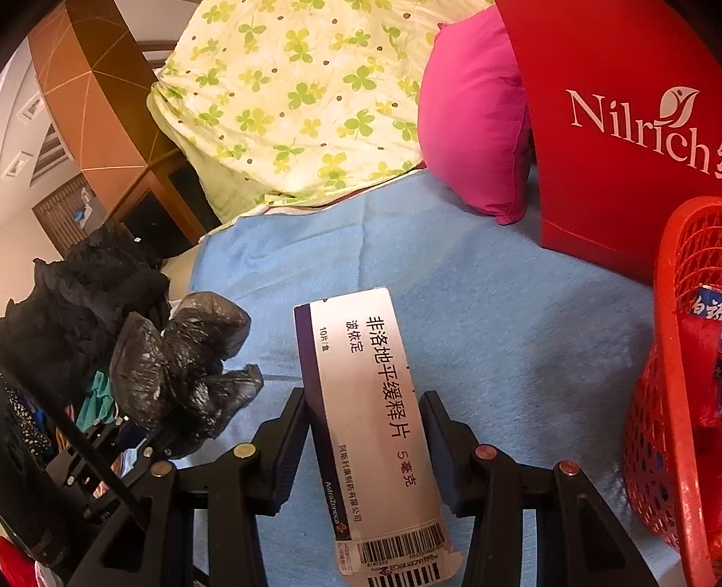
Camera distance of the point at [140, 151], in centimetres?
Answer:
75.6 centimetres
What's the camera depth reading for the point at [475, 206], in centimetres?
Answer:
40.1 centimetres
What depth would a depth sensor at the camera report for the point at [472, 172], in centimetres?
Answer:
36.9 centimetres
